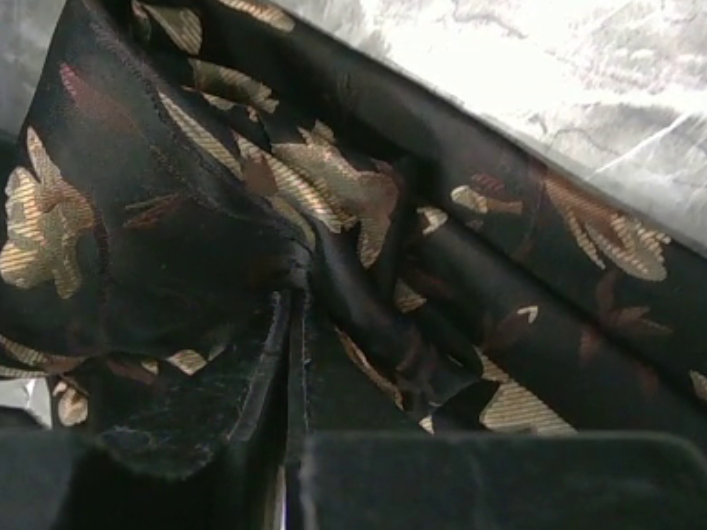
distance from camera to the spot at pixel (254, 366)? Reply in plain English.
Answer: In camera coordinates, the spot at pixel (254, 366) has a depth of 4.0 inches.
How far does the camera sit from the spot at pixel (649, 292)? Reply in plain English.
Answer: From the viewpoint of this photo, the spot at pixel (649, 292) is 4.8 inches away.
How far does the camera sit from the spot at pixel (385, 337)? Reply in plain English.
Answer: The distance between the lens and the spot at pixel (385, 337) is 5.1 inches.
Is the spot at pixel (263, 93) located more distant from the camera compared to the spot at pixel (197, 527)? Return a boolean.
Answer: True
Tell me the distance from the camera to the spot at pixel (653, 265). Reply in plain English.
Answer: The distance from the camera to the spot at pixel (653, 265) is 4.8 inches.
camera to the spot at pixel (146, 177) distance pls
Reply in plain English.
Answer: Looking through the camera, the spot at pixel (146, 177) is about 4.8 inches away.
